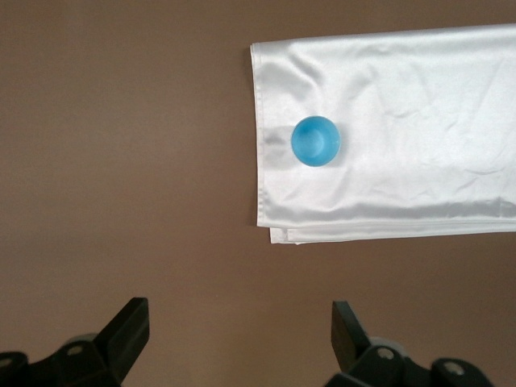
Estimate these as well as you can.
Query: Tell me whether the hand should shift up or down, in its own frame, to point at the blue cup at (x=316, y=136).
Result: up
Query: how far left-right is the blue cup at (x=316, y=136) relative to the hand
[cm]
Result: right 9.2 cm
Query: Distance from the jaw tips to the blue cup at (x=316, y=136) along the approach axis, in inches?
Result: approx. 12.2 in
